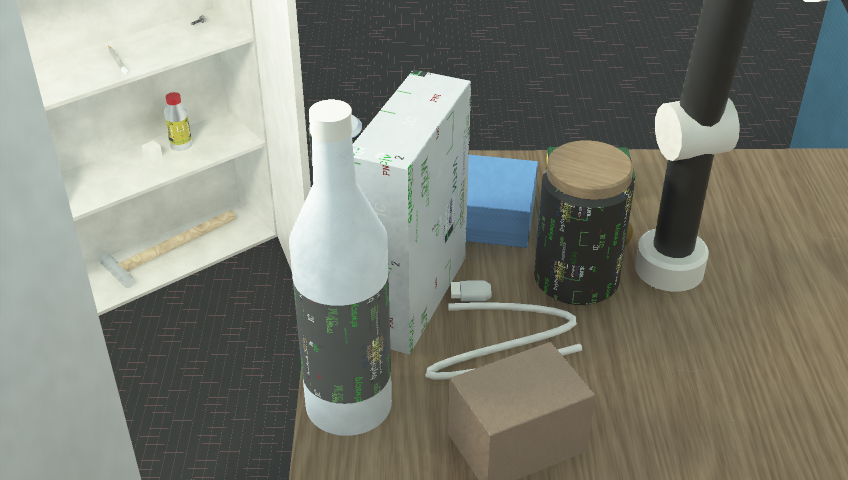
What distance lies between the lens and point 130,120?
2.174 metres

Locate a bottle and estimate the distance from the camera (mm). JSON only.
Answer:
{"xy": [341, 286], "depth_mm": 796}

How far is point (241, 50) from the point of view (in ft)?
7.005

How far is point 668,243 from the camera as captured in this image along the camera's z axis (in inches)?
40.37

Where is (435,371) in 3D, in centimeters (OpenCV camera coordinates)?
(1.0, 12.0, 95.7)

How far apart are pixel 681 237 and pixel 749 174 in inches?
9.32

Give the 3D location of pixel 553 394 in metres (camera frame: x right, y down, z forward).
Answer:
(0.104, 0.124, 0.844)

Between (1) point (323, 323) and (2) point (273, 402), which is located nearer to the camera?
(1) point (323, 323)

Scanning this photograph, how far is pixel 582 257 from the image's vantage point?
986 mm

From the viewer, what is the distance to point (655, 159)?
1229 millimetres

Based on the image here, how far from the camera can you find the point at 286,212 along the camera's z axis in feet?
7.118

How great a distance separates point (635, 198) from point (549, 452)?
15.75 inches

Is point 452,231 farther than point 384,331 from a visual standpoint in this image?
Yes

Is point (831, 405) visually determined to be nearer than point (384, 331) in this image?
No

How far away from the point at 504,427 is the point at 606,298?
25.7 cm

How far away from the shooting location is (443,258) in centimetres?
100.8

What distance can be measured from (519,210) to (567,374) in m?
0.254

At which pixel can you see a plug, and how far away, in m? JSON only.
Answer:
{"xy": [471, 290], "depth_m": 1.030}

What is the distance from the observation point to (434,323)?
3.317ft
